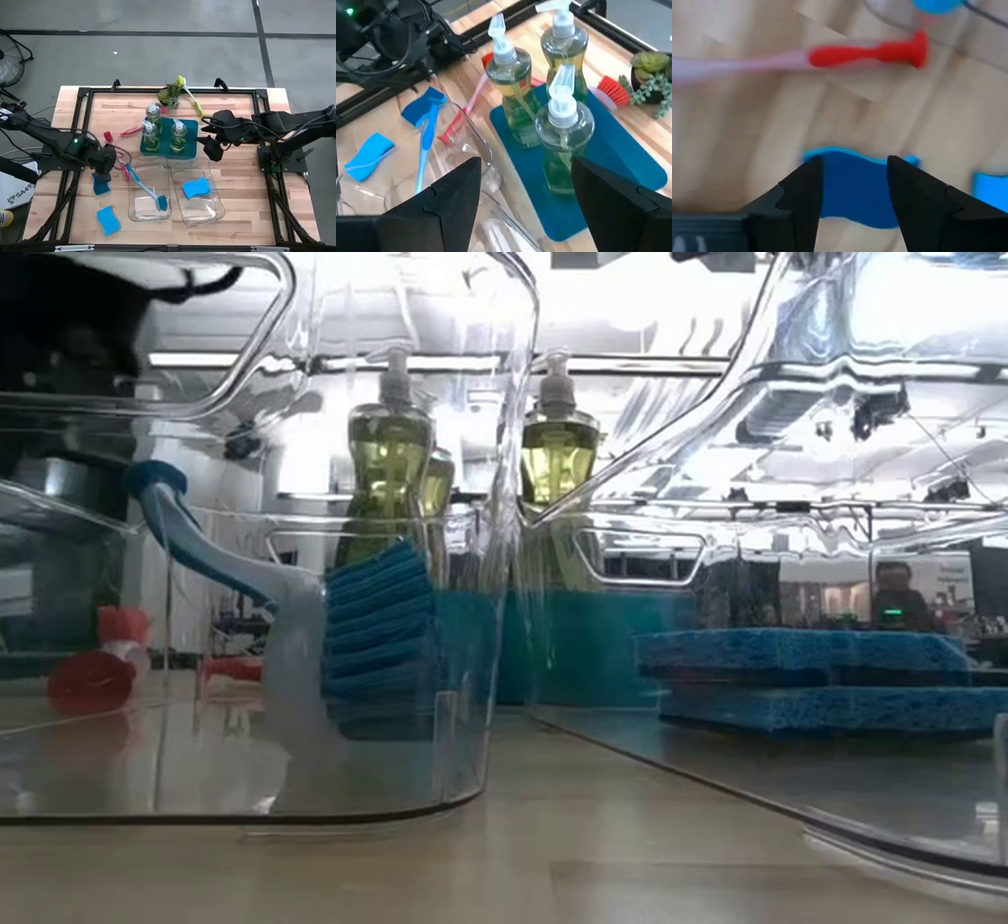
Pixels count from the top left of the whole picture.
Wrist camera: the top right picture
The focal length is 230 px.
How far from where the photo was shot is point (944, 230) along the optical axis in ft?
0.203

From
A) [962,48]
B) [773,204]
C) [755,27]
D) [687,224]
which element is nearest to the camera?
[687,224]

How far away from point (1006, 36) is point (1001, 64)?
0.082 ft

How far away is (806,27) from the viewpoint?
0.617 feet

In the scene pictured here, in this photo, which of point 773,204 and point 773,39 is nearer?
point 773,204

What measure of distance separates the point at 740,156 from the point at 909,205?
0.548ft

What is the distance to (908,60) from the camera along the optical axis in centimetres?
19.1

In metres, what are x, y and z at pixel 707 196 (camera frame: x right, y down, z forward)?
(-0.123, 0.066, 0.207)

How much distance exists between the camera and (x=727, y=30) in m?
0.181

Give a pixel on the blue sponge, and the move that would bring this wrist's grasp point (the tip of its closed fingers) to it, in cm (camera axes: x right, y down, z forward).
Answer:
(853,189), offset (0.4, 3.9, 10.3)

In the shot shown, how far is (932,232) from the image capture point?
68mm

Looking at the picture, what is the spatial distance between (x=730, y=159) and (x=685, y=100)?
0.205 ft

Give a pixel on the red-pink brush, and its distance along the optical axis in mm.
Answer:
(821, 57), 182 mm

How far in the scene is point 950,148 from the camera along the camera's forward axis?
226 mm

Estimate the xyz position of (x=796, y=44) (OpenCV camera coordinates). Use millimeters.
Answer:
(-37, -68, 189)

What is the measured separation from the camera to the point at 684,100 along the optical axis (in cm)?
18.8

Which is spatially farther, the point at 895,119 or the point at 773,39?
the point at 895,119

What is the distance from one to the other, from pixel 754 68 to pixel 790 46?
36 mm

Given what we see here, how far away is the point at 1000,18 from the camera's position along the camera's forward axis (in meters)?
0.205
